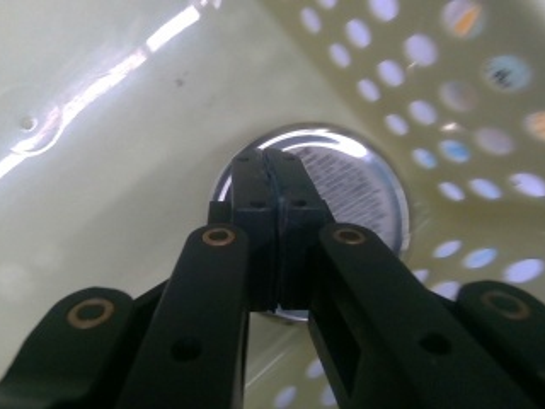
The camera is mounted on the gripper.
lens-to-round silver-topped can @ (x=360, y=179) distance: 12.3 centimeters.
distance from camera to the spot at (x=280, y=273): 8.6 centimeters.
the spot at (x=77, y=215) distance from viewpoint: 13.6 centimeters.
the spot at (x=149, y=287) depth (from camera): 14.0 centimeters.
the spot at (x=77, y=215) / the round silver-topped can @ (x=360, y=179) distance: 10.4 centimeters.
sensor-to-spot at (x=101, y=120) distance: 13.5 centimeters.
